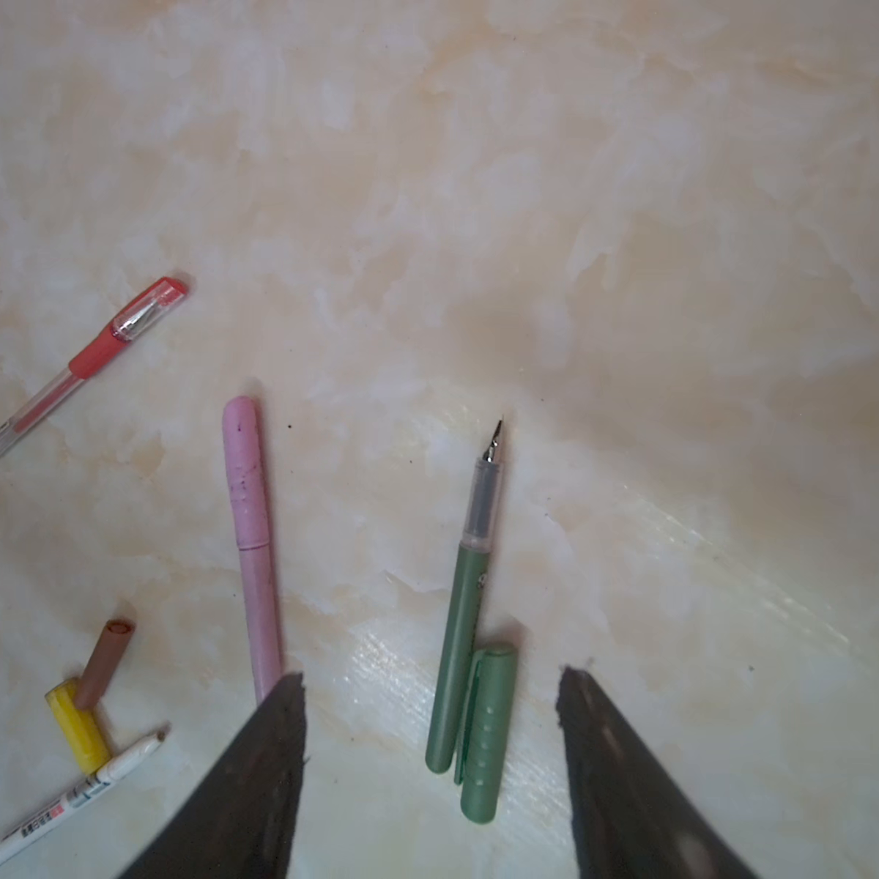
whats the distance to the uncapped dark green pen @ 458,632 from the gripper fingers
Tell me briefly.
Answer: Roughly 8.7 cm.
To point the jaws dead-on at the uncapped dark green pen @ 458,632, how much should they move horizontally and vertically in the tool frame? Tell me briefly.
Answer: Go 1.1 cm right and 5.8 cm down.
